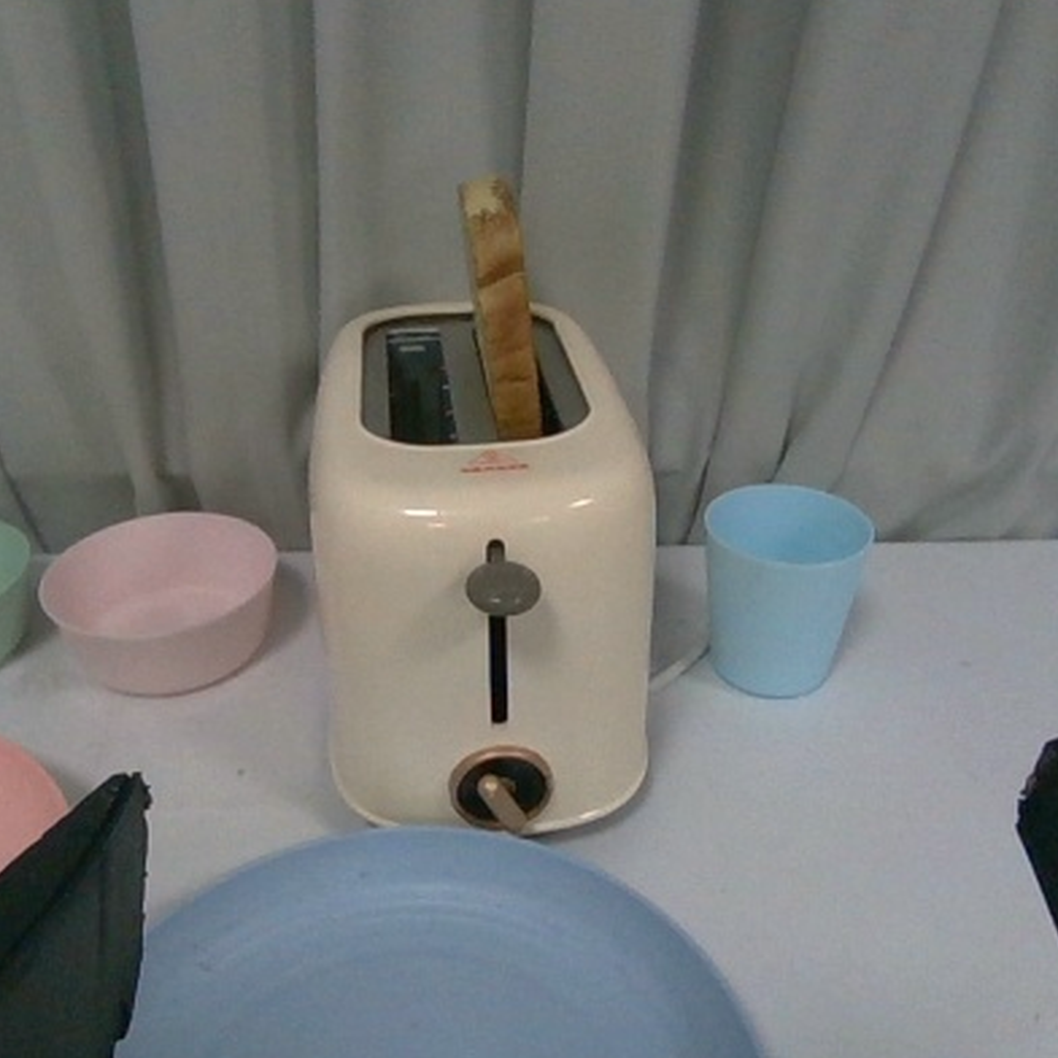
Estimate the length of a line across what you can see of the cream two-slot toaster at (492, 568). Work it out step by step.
Real size ≈ 12.2 cm
Edge pixels: (317, 568), (651, 568)
Size in pixels = 651 - 317 = 334 px
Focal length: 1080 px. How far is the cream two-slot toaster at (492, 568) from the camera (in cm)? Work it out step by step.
Distance from the camera = focal length · real size / size in pixels = 1080 · 12.2 / 334 = 39.4 cm
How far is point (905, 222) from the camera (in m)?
0.517
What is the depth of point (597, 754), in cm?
41.9
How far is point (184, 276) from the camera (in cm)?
52.8
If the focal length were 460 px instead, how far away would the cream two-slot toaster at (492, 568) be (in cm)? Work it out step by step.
Distance from the camera = focal length · real size / size in pixels = 460 · 12.2 / 334 = 16.8 cm
